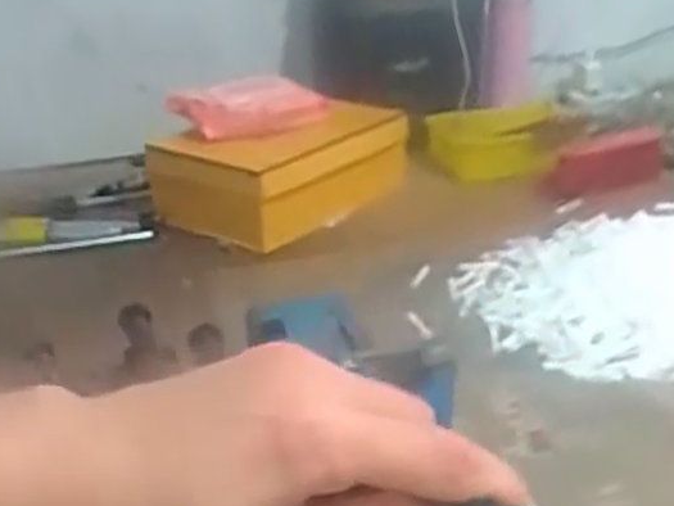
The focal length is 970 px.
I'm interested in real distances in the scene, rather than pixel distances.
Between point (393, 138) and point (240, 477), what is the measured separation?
3.085ft

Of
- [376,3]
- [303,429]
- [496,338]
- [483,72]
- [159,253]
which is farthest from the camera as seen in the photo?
[483,72]

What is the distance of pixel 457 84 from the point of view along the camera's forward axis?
1.355 meters

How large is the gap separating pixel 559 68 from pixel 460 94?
0.294m

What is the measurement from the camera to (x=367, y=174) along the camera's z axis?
1.179m

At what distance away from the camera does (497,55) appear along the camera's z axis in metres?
1.381

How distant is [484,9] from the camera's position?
51.16 inches

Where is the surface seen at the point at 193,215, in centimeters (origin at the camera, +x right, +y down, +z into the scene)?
(-17.5, -4.6, 116.9)

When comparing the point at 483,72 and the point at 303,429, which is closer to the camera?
the point at 303,429

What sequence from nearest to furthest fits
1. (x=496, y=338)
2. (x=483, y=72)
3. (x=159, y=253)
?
(x=496, y=338), (x=159, y=253), (x=483, y=72)

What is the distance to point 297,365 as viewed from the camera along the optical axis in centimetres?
25.5

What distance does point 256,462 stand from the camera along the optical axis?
0.250 metres

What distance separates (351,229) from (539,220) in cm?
24.1

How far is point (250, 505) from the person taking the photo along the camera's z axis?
0.830 feet

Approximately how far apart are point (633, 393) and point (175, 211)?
1.891ft

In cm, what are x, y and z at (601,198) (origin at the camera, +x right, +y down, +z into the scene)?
(32.9, -6.8, 122.5)

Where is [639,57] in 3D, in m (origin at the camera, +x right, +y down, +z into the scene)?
(0.510, -0.330, 1.661)

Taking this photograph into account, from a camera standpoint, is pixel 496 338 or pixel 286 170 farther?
pixel 286 170

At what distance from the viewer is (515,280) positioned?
958 mm

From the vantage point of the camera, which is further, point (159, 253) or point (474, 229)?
point (474, 229)

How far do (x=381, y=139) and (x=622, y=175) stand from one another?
31.4 cm

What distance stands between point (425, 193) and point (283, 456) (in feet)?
3.195

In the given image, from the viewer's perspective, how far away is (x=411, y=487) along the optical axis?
0.845 feet
